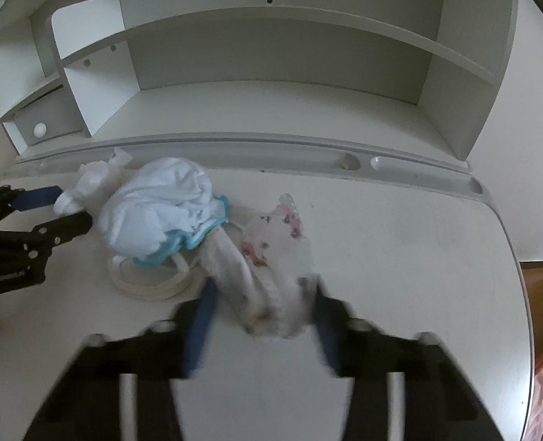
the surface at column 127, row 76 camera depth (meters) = 0.267
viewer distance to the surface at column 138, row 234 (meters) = 0.102
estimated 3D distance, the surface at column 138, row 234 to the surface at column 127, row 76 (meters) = 0.333
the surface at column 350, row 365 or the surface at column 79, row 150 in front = surface at column 350, row 365
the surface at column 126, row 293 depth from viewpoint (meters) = 0.121
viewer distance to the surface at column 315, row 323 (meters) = 0.105
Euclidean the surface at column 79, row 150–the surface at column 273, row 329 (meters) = 0.311
